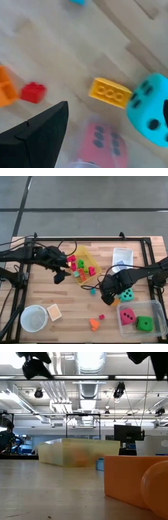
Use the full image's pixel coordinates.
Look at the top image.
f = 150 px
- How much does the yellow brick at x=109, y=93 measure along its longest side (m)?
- 0.07 metres
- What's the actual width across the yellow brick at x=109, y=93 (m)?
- 0.04 metres
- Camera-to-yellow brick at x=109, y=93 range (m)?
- 0.25 metres
